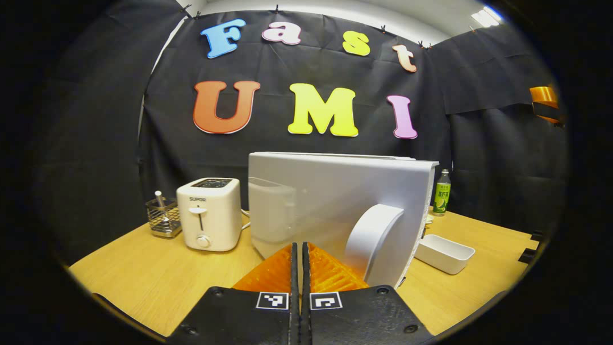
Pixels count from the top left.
Between the toaster at 208,215 and the curved handle at 374,235, the greater distance from the camera belongs to the toaster.
The estimated depth of the green bottle at 441,192 from the camera is 0.565 meters.
Relative to the camera, pixel 277,281 sits at a depth of 0.090 meters.
